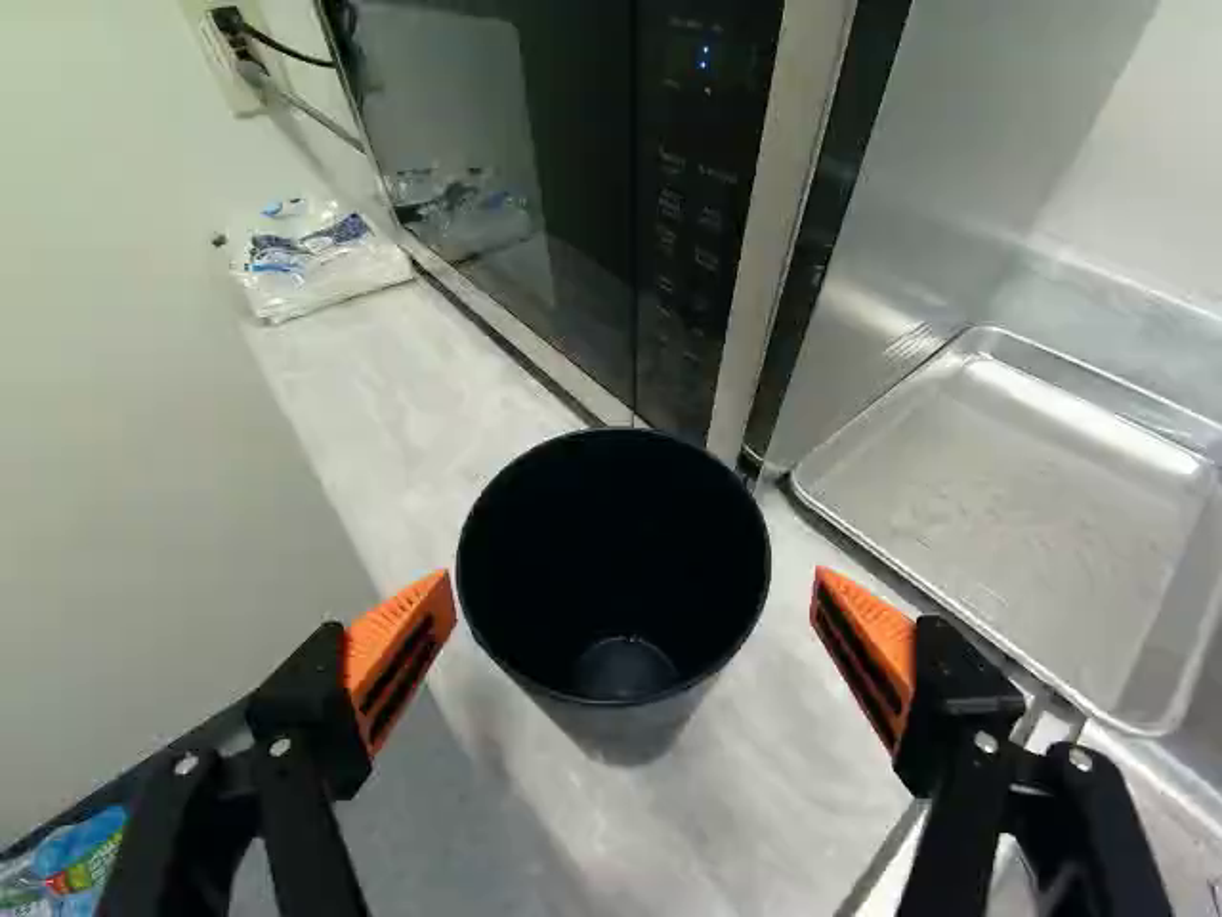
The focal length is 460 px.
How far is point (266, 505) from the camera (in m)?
0.787
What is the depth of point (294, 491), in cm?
77.1
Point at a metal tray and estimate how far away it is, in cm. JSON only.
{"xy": [1028, 486], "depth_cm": 34.7}
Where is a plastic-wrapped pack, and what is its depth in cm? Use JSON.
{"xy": [308, 256], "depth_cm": 51.6}
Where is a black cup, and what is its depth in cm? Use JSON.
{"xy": [613, 574], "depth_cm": 22.8}
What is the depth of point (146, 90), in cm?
42.2
